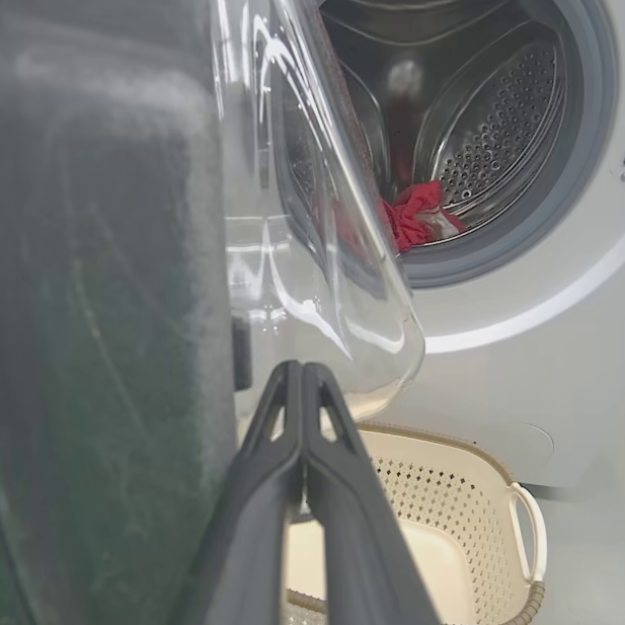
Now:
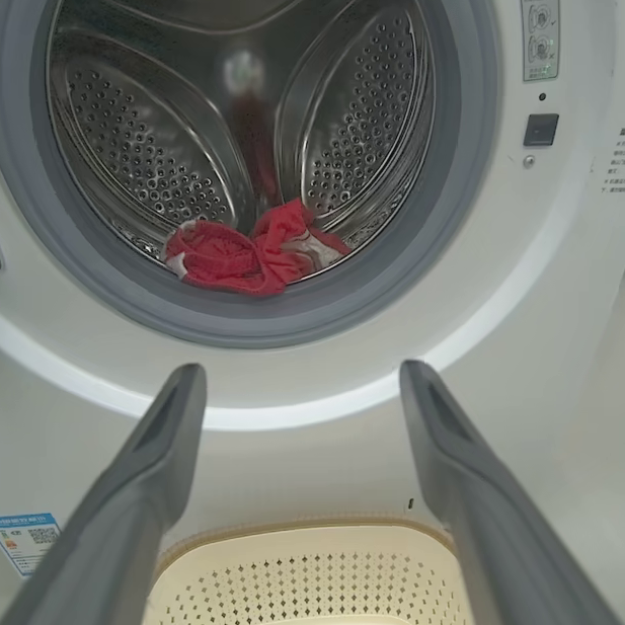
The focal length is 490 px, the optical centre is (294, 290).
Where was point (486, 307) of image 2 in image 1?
[570, 288]
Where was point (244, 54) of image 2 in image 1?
[409, 63]
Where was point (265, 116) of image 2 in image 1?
[415, 117]
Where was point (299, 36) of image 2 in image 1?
[455, 55]
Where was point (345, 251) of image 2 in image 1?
[463, 230]
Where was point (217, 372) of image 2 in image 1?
[348, 297]
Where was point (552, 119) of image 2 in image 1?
out of view
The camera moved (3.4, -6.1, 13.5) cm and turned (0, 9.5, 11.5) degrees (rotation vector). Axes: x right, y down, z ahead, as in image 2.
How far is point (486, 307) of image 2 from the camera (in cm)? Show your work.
Same point in image 1: (570, 288)
Lens distortion: small
With the camera's turn undone = (570, 288) rotated by (0, -9.5, -11.5) degrees = (466, 245)
Disparity in y = 245 - 307 = -62 px
Pixels from centre = 245 - 290 = -45 px
Depth = (focal length * move down - pixels from centre * move ahead) / disparity = (490 * (-6.1) - (-45) * 13.5) / (-62) = (-2989 - (-607.5)) / (-62) = -2381.5 / (-62) = 38.4 cm
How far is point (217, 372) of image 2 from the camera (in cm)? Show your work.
Same point in image 1: (348, 297)
Lens distortion: small
With the camera's turn undone = (348, 297) rotated by (0, -9.5, -11.5) degrees = (267, 294)
Disparity in y = 294 - 372 = -78 px
Pixels from centre = 294 - 290 = 4 px
Depth = (focal length * move down - pixels from centre * move ahead) / disparity = (490 * (-6.1) - 4 * 13.5) / (-78) = (-2989 - 54) / (-78) = -3043 / (-78) = 39.0 cm
